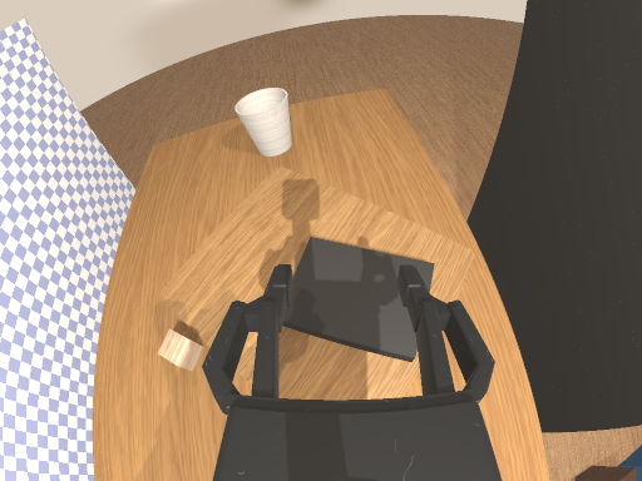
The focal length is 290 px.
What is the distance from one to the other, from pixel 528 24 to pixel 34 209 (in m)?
1.051

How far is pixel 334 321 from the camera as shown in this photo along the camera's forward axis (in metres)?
0.278

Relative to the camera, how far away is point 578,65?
0.325 meters

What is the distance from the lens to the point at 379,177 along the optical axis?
40.9 cm

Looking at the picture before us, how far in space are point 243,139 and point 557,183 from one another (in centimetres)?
67.8

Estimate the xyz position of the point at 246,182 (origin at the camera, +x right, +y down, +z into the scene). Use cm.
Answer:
(-11.7, -9.2, 44.4)

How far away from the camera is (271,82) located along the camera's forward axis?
7.935 ft

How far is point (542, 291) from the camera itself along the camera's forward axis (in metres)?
0.615

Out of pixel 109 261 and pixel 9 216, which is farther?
pixel 109 261

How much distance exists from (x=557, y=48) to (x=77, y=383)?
44.01 inches

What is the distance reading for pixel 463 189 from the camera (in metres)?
1.405

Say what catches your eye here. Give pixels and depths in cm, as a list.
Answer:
- box [354,298]: 28.8 cm
- cube [181,350]: 27.1 cm
- cup [268,123]: 40.6 cm

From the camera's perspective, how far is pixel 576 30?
0.947 ft

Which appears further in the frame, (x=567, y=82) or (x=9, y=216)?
(x=567, y=82)

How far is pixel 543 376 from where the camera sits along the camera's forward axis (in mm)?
604

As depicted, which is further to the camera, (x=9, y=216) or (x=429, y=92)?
(x=429, y=92)

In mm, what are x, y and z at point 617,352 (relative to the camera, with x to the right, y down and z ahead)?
(594, 225, 337)

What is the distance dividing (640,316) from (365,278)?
537 millimetres
